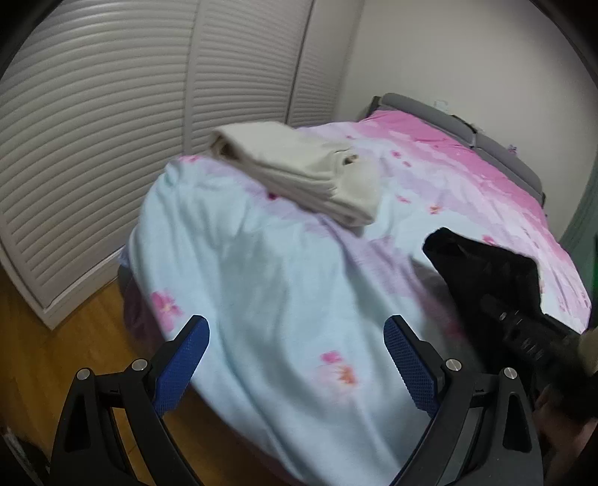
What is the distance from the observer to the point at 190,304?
0.24m

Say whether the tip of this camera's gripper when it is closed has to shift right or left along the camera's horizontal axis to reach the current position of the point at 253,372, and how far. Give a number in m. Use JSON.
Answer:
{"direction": "left", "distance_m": 0.039}

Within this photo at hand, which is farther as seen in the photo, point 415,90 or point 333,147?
point 415,90

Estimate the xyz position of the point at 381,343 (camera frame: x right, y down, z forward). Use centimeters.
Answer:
(9.0, 9.3, 21.3)

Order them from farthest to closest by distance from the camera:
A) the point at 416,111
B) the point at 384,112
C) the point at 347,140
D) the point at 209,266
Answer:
1. the point at 416,111
2. the point at 384,112
3. the point at 347,140
4. the point at 209,266

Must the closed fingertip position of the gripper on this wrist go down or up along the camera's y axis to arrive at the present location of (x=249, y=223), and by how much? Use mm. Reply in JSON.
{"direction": "up", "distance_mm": 73}

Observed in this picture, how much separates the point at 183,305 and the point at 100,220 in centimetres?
75.7

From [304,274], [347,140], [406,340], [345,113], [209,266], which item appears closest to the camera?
[406,340]

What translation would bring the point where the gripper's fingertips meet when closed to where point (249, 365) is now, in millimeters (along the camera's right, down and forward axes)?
(-43, 71, 67)

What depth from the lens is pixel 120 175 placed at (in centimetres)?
64.2

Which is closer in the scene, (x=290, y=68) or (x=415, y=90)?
(x=290, y=68)

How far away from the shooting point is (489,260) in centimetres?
19.9

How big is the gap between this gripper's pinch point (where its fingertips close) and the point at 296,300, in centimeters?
9.3

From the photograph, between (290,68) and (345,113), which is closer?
(290,68)

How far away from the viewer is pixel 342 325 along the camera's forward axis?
0.775ft

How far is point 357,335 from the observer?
228 mm

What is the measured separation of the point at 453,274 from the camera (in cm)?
24.0

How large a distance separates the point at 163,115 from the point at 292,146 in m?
0.67

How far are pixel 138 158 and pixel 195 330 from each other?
0.91m

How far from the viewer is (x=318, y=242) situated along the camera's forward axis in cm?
29.2

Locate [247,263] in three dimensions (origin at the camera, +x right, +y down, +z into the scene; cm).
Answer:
(-5.4, 1.1, 25.9)

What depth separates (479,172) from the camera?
3.406 feet

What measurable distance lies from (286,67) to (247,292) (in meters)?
1.53

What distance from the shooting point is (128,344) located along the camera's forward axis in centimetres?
59.9

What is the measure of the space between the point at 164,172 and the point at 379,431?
0.45 meters

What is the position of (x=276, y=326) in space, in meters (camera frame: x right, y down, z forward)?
(-0.018, 0.068, 0.208)

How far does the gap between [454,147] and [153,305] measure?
5.771ft
